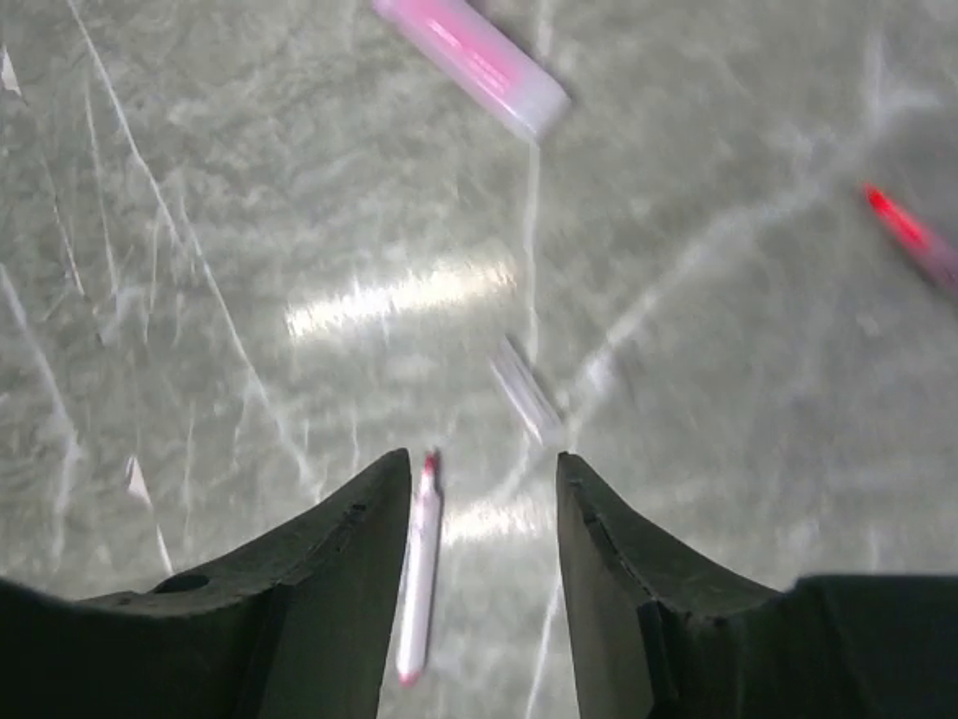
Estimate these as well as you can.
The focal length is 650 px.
the pink translucent tube at (448, 31) less than 0.2 m from the end effector fingertips
Yes or no? Yes
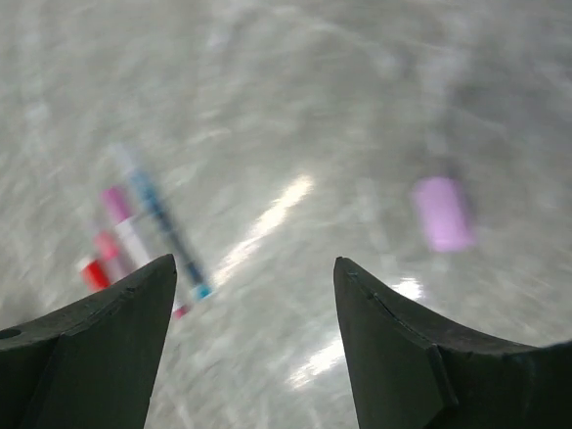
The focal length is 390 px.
the lilac cap at (114, 200) less than 0.14 m from the end effector fingertips
Yes or no? No
